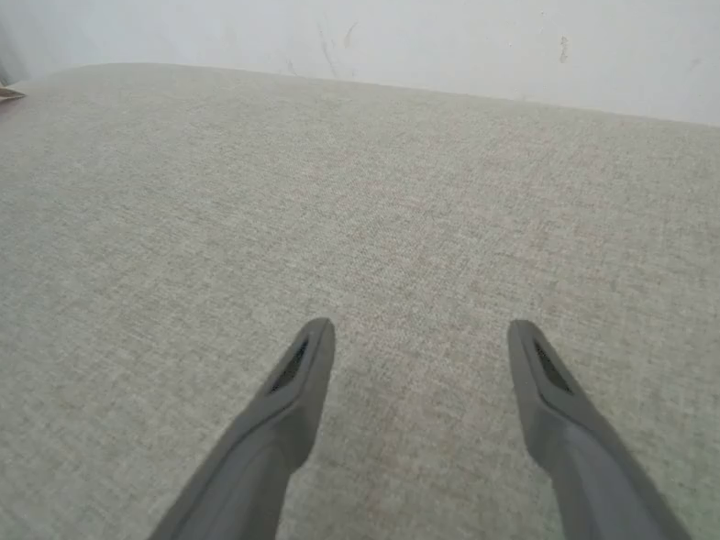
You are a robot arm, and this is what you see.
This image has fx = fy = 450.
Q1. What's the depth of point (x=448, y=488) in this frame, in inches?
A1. 3.6 in

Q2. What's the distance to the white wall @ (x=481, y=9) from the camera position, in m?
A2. 0.389 m

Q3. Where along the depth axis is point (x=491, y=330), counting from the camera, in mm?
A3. 120 mm

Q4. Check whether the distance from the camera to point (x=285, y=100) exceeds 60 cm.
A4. no

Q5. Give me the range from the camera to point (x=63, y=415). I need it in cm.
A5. 12.4 cm

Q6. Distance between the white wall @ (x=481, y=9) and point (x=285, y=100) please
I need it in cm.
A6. 21.7 cm

